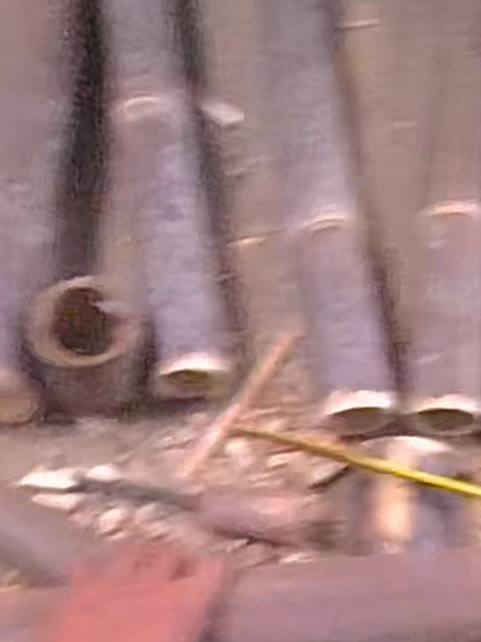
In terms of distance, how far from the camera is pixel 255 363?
69.5 centimetres

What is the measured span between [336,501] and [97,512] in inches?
7.52

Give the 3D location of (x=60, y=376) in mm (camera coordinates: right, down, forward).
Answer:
(-142, 44, 659)

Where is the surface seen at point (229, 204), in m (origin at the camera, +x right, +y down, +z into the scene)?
(-0.010, -0.106, 0.801)

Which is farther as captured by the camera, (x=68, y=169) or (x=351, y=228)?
(x=68, y=169)

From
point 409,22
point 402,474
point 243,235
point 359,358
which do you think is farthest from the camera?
point 409,22

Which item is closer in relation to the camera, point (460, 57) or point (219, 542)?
point (219, 542)

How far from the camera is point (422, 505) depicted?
604mm

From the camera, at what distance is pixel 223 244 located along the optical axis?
0.777 meters

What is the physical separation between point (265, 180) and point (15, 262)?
9.69 inches

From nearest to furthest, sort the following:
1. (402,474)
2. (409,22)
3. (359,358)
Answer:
(402,474), (359,358), (409,22)

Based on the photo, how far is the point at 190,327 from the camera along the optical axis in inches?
27.38

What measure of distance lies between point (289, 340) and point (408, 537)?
0.641 ft

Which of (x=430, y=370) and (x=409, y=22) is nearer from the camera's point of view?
(x=430, y=370)

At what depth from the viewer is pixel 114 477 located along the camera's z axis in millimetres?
673

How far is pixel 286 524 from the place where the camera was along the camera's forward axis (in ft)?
2.005

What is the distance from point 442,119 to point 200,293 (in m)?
0.266

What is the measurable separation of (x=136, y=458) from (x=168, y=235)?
0.641 ft

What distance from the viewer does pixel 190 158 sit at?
0.781 m

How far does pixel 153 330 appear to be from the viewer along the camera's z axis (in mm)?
677

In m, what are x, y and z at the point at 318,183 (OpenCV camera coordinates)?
(0.068, -0.118, 0.756)

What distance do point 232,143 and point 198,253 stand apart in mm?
146

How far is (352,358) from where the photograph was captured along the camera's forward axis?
2.208 ft
